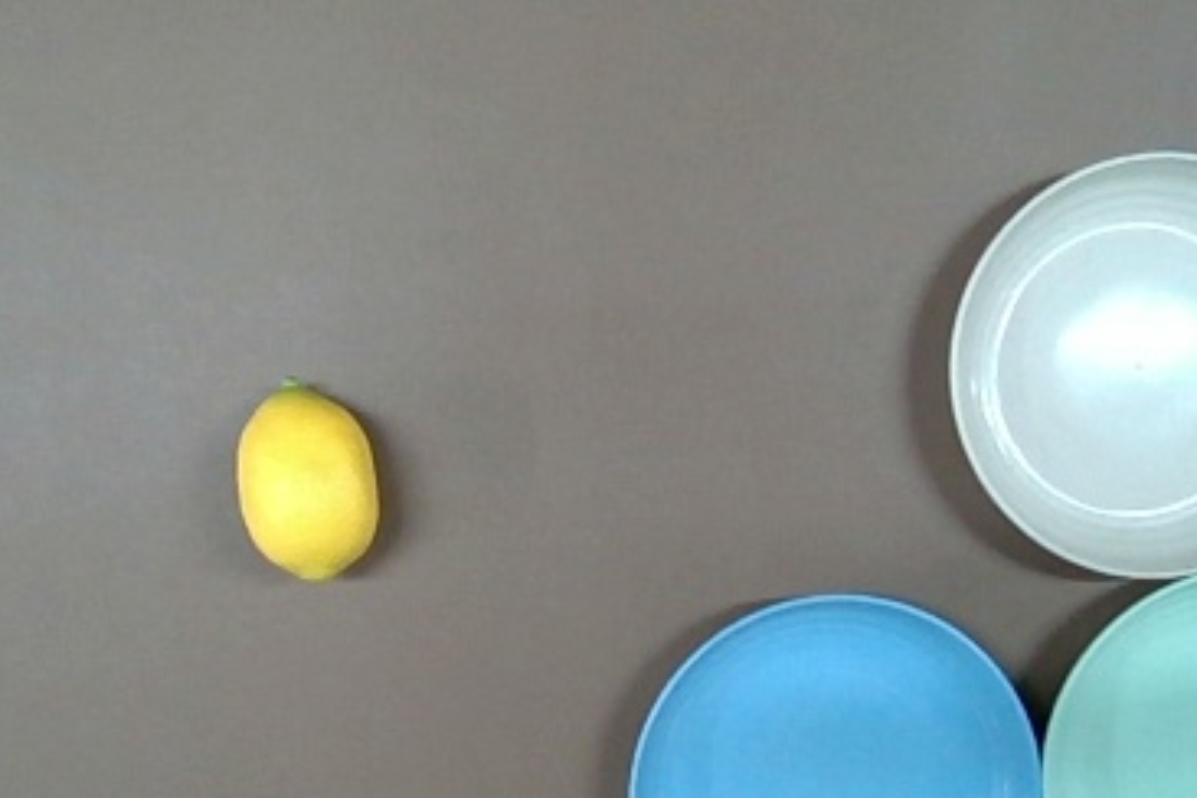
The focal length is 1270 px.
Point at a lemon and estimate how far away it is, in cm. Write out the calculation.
Location: (309, 472)
Endpoints: (292, 380), (320, 577)
Span in pixels = √((320 - 292)² + (577 - 380)²) = 199 px
Actual span ≈ 9.1 cm
Depth = focal length × actual span / span in pixels = 1270 × 9.1 / 199 = 58.1 cm
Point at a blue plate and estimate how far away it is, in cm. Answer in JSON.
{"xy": [838, 753], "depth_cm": 62.1}
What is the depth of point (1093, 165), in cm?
60.5
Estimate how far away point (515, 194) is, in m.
0.606
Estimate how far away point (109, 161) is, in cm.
60.4
